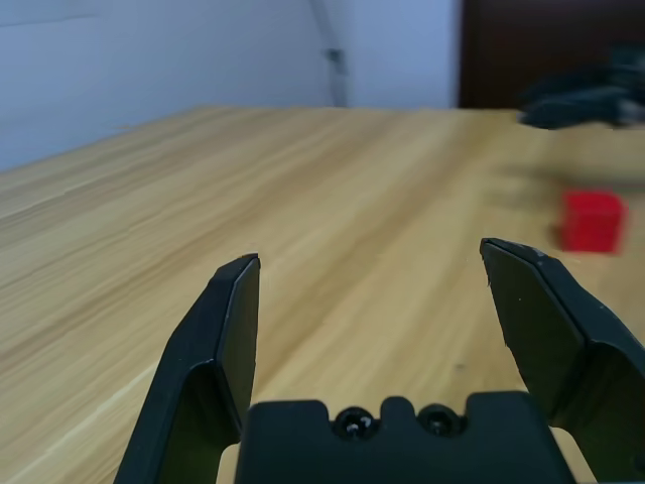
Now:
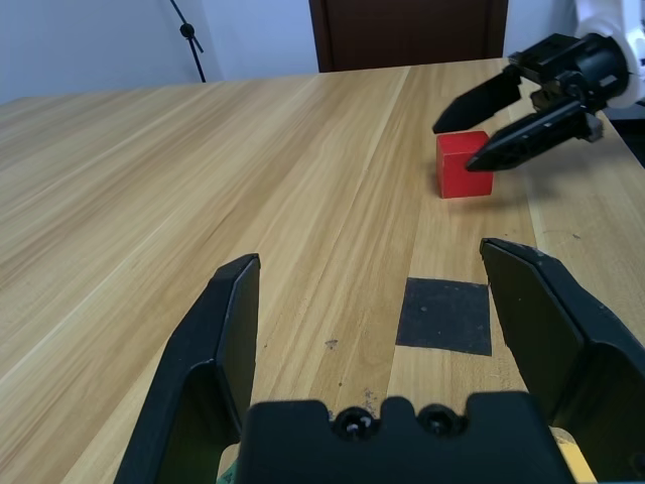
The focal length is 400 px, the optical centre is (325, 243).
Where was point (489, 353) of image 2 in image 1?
hidden
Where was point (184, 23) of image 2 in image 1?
[335, 47]
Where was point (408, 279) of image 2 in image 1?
hidden
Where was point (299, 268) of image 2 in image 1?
[430, 296]
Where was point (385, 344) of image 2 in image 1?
[508, 382]
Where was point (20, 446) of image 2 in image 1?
hidden
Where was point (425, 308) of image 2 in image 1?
hidden
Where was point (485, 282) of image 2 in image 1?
hidden
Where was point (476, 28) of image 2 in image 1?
out of view
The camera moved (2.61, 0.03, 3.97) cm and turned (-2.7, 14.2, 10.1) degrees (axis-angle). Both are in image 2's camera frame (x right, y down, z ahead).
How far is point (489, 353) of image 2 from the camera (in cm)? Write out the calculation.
Match in image 1: hidden, so can't triangulate
Depth by eye ≈ 20.4 cm
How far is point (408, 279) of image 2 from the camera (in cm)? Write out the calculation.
Match in image 1: hidden, so can't triangulate
Depth by eye ≈ 25.5 cm
